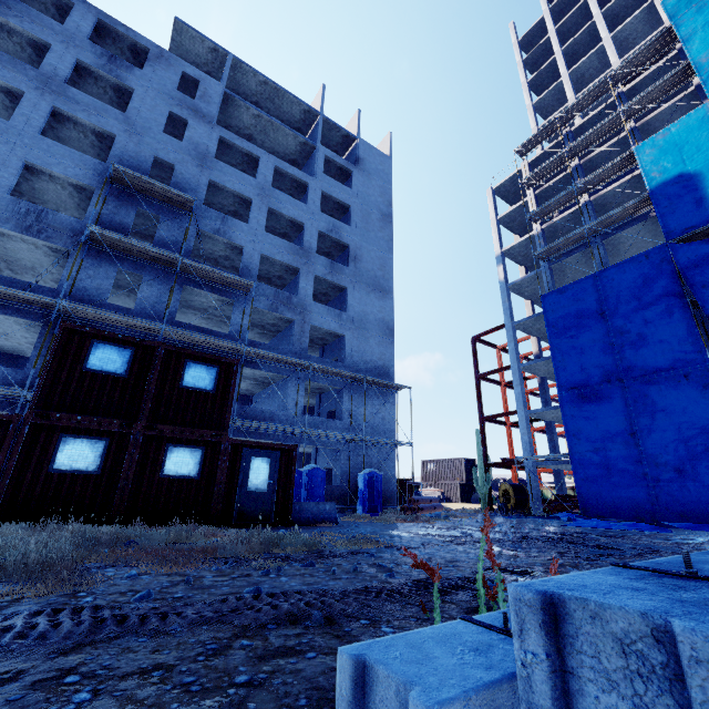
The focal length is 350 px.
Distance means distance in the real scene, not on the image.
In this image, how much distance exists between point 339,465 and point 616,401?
17.7 m

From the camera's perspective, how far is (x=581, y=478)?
74.2 feet

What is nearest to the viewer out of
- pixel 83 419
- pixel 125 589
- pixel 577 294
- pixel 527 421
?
pixel 125 589

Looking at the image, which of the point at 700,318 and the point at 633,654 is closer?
the point at 633,654

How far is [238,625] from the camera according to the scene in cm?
280

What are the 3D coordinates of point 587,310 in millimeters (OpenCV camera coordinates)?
(16219, -3044, 24656)

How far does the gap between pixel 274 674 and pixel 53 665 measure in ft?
4.51

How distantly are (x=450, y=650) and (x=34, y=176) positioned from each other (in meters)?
26.7

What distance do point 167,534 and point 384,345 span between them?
2164 cm

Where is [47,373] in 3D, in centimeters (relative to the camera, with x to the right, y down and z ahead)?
(-800, 50, 923)

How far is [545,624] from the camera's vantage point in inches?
46.4

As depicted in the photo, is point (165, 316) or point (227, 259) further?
point (227, 259)

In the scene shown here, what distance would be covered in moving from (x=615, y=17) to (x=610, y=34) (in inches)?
165

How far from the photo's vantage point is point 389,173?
34.6m

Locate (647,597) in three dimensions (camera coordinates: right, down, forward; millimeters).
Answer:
(961, 798, 1163)

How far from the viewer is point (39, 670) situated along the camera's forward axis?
2129 millimetres

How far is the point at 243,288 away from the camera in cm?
2123

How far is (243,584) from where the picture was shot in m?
4.25

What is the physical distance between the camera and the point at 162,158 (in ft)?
70.3

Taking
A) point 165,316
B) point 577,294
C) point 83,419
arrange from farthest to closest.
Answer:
point 577,294 → point 165,316 → point 83,419

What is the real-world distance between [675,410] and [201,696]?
25615 millimetres

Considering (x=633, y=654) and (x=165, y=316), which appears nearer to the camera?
(x=633, y=654)

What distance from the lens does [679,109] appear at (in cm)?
2552
